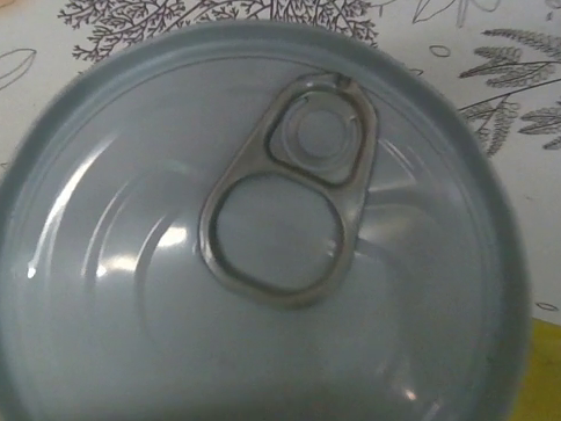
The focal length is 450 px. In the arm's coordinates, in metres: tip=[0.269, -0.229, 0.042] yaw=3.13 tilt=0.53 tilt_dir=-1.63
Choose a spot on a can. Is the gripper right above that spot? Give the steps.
Can: pixel (249, 241)
Going straight down, the gripper lands at: (250, 337)
Gap right in the picture ≈ -0.001 m
Gap up in the picture ≈ 0.023 m
Picture right, in the arm's axes = (cos(yaw), sin(yaw)) = (cos(3.13), sin(3.13)) = (-1.000, 0.012)
Picture up, in the arm's axes = (-sin(yaw), cos(yaw)) = (-0.012, -1.000)
Move = gap right · picture right + gap up · picture up = -0.001 · (-1.000, 0.012) + 0.023 · (-0.012, -1.000) = (0.001, -0.023) m
Goal = tip + move = (0.269, -0.229) + (0.001, -0.023) = (0.270, -0.252) m
Length of the move = √(0.001² + (-0.023)²) = 0.023 m
Lined up (within 0.02 m)? 0.023 ≥ 0.02, so no
